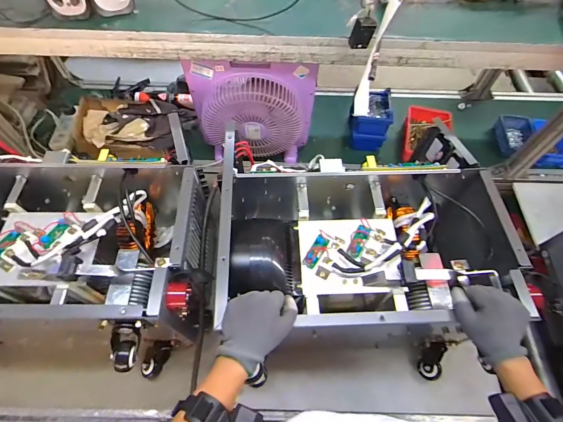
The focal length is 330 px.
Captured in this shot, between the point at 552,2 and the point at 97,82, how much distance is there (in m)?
1.368

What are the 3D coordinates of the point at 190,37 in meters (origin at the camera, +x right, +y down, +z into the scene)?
(-0.185, -0.353, 0.669)

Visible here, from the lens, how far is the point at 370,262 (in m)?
0.628

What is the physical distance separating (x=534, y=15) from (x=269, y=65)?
0.619 m

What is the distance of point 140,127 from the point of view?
0.930m

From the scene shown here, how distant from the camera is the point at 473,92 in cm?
123.7

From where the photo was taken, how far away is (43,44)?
2.269 feet

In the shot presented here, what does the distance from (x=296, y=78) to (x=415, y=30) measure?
0.284 m

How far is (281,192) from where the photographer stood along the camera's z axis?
0.790 metres

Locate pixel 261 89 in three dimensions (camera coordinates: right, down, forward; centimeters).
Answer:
(-4.7, -28.5, 77.2)

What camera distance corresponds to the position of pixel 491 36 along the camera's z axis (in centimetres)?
80.1

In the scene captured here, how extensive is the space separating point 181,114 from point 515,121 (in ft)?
3.743

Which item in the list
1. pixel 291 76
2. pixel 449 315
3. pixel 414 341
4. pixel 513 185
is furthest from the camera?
pixel 513 185

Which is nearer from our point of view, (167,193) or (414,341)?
(414,341)

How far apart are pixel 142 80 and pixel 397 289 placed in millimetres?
1111

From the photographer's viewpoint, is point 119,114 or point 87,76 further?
point 87,76

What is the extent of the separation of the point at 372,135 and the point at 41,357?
1.015 metres

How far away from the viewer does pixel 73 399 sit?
27.72 inches

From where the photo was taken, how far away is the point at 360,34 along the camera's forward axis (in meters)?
0.596

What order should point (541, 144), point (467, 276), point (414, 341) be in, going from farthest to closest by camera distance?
point (541, 144) > point (414, 341) > point (467, 276)

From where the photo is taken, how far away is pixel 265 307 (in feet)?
1.591

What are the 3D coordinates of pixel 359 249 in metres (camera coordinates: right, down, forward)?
(0.152, 0.076, 0.637)

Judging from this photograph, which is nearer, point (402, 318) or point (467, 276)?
point (402, 318)
